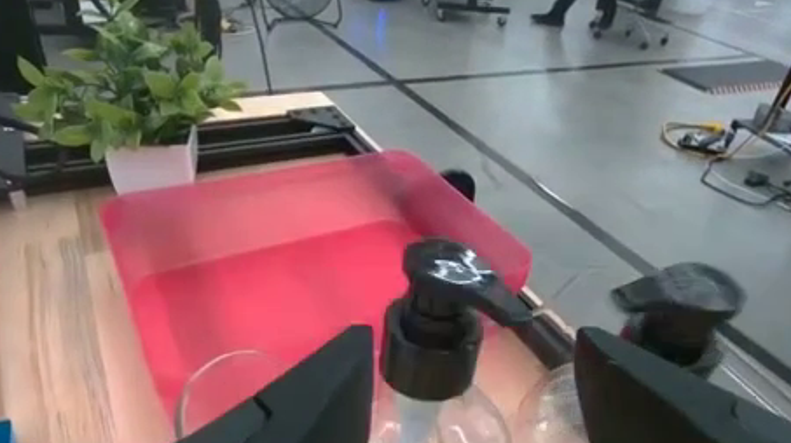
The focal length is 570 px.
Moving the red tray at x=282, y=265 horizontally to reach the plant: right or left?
left

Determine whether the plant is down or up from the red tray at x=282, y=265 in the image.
up

